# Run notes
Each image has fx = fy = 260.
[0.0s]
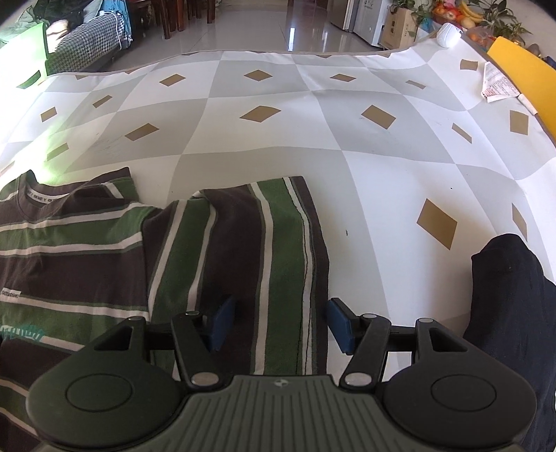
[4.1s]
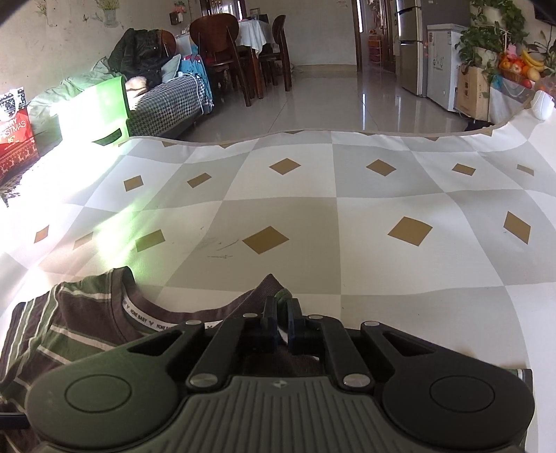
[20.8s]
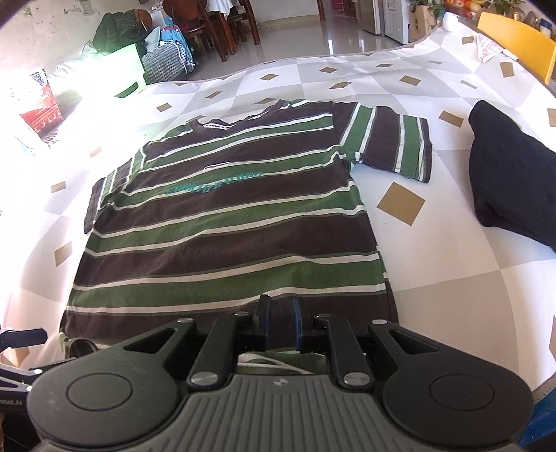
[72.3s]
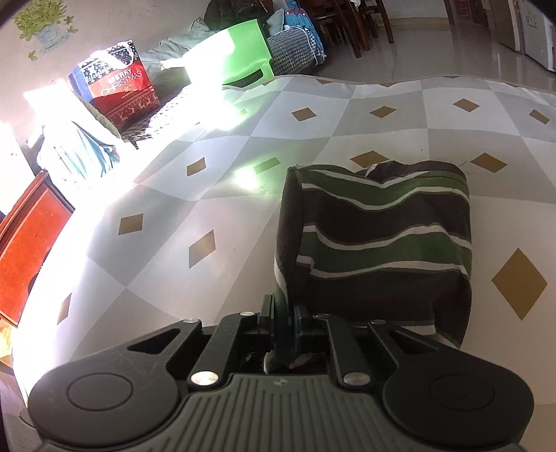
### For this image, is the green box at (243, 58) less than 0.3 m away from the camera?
no

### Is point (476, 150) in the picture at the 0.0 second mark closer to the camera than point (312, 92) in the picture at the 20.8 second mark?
yes

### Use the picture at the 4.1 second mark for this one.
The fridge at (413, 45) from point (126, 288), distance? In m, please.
2.634

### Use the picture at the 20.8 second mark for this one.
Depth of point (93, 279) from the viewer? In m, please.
0.254

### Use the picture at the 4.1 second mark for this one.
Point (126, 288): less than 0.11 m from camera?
no

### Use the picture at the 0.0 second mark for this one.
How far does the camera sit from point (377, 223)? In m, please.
0.203

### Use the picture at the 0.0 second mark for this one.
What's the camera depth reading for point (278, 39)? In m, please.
1.541

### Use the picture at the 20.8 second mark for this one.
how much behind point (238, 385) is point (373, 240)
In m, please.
0.163

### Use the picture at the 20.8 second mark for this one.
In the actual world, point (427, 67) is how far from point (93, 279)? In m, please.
0.819

